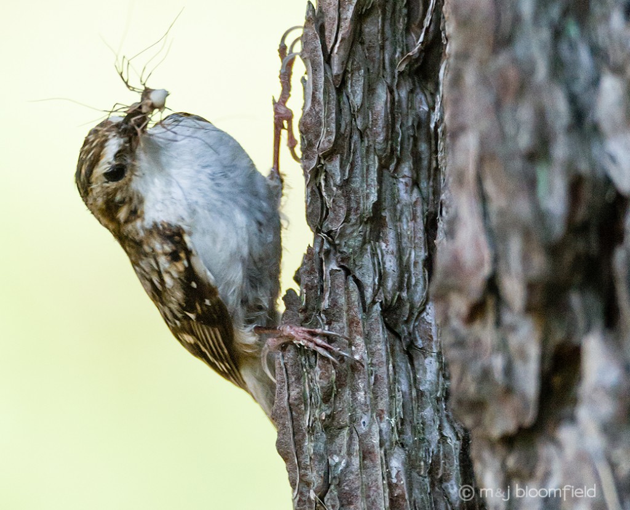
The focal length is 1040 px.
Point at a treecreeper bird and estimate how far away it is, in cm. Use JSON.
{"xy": [195, 234], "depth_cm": 27.3}
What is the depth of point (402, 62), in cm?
23.3
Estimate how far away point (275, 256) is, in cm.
28.7
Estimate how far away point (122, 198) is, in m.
0.278
